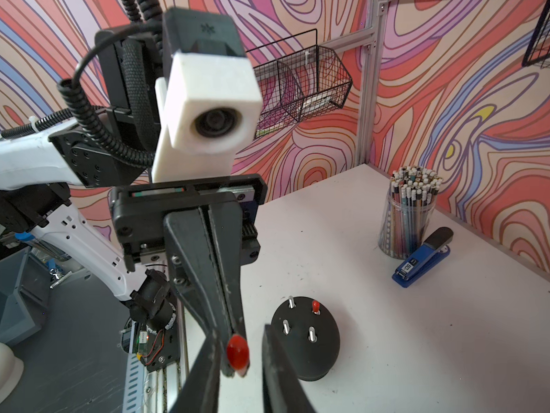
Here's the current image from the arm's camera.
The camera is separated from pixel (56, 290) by sixty-three centimetres.
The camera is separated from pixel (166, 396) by forty-three centimetres.
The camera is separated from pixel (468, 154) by sixty-two centimetres.
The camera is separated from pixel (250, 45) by fifty-seven centimetres.
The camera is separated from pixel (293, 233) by sixty-nine centimetres.
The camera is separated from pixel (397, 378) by forty-two centimetres.
